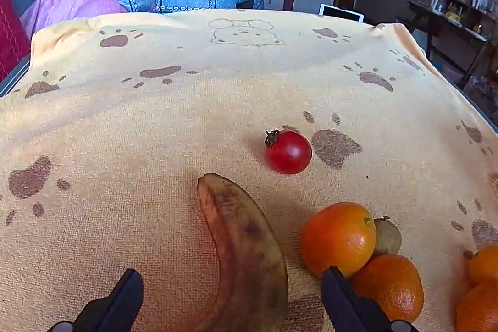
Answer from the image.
If you covered the half of the photo that doesn't show the kiwi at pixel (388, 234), which half would stay visible, left or right?
right
If a curtain were drawn across the photo starting from the left edge, would the kiwi be hidden before the centre is?
no
In a y-up frame laid over the photo, is the y component of the offset vector from the kiwi toward the small red tomato at pixel (289, 153) positive or negative?
positive
